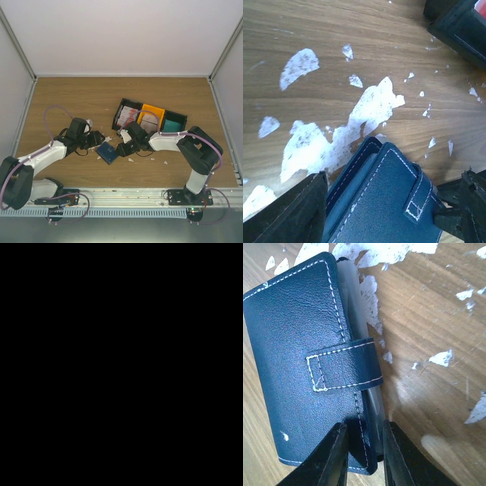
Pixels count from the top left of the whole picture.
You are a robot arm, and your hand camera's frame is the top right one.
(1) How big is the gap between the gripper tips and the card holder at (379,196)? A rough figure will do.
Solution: 4 centimetres
